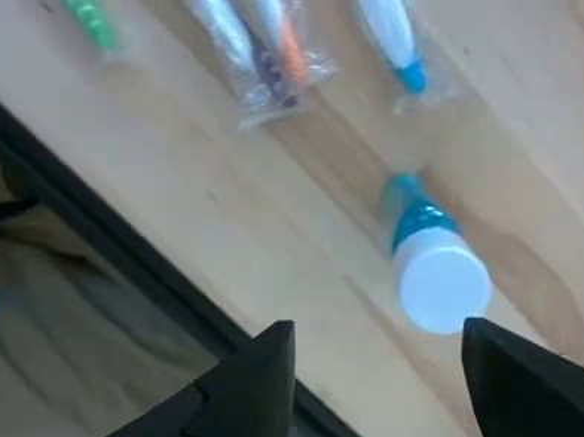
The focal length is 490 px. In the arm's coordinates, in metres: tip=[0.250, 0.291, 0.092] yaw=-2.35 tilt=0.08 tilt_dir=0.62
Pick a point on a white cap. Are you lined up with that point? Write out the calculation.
White cap: pixel (445, 287)
Spot straight below the gripper: (387, 217)
Error right in the image ~ 0.015 m
Error up in the image ~ 0.005 m (measured in the arm's xy plane; from this camera angle, the point appears below the landing spot)
Image right, in the arm's axes = (cos(yaw), sin(yaw)) = (cos(-2.35), sin(-2.35)) = (-0.703, -0.711)
Image up, in the arm's axes = (-sin(yaw), cos(yaw)) = (0.711, -0.703)
Move = error right * image right + error up * image up = 0.015 * (-0.703, -0.711) + 0.005 * (0.711, -0.703) = (-0.007, -0.014) m
New position = tip + move = (0.250, 0.291) + (-0.007, -0.014) = (0.243, 0.277) m
Length of the move = sqrt((-0.007)**2 + (-0.014)**2) = 0.016 m
Lined up (within 0.02 m)? 0.016 < 0.02, so yes
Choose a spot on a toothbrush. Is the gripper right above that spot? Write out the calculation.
Toothbrush: pixel (396, 48)
Spot straight below the gripper: (387, 217)
Error right in the image ~ 0.001 m
Error up in the image ~ 0.067 m
Image right, in the arm's axes = (cos(yaw), sin(yaw)) = (cos(-2.35), sin(-2.35)) = (-0.703, -0.711)
Image up, in the arm's axes = (-sin(yaw), cos(yaw)) = (0.711, -0.703)
Move = error right * image right + error up * image up = 0.001 * (-0.703, -0.711) + 0.067 * (0.711, -0.703) = (0.047, -0.048) m
New position = tip + move = (0.250, 0.291) + (0.047, -0.048) = (0.297, 0.243) m
Length of the move = sqrt(0.047**2 + (-0.048)**2) = 0.067 m
Lined up (within 0.02 m)? 0.067 >= 0.02, so no
